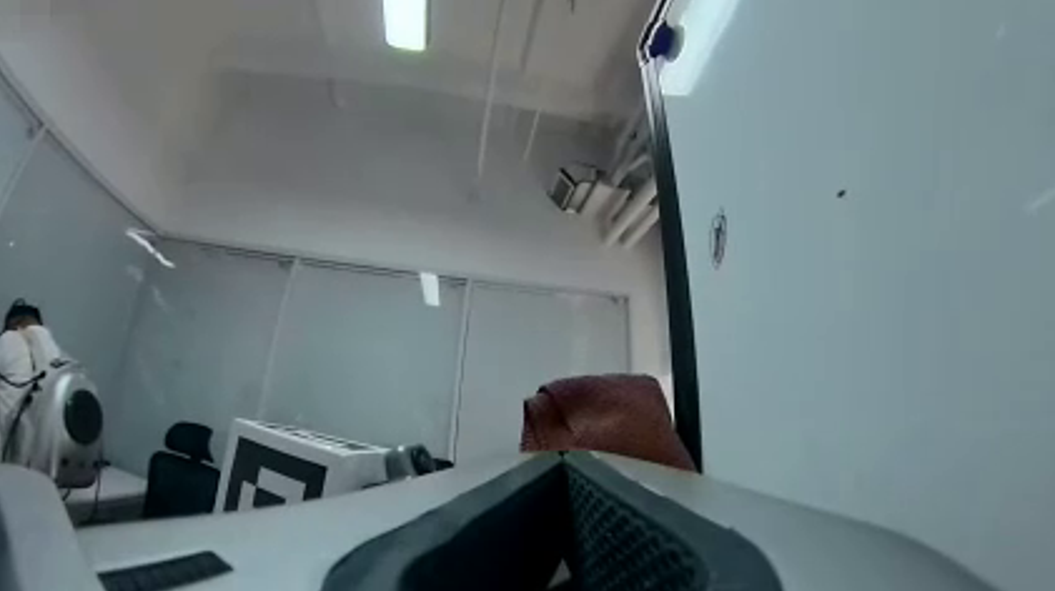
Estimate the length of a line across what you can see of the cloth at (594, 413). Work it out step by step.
Real size ≈ 7.5 cm
Opposite edges: (524, 405), (674, 423)
Size in pixels = √((674 − 524)² + (423 − 405)²) = 151 px
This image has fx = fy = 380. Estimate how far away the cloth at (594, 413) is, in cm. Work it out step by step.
Depth = focal length × real size ÷ size in pixels = 380 × 7.5 ÷ 151 = 18.9 cm
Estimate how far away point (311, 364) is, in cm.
210.8
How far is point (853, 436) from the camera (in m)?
0.088
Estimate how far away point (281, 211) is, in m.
2.391
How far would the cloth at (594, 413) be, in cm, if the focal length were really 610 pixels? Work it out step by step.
Depth = focal length × real size ÷ size in pixels = 610 × 7.5 ÷ 151 = 30.3 cm
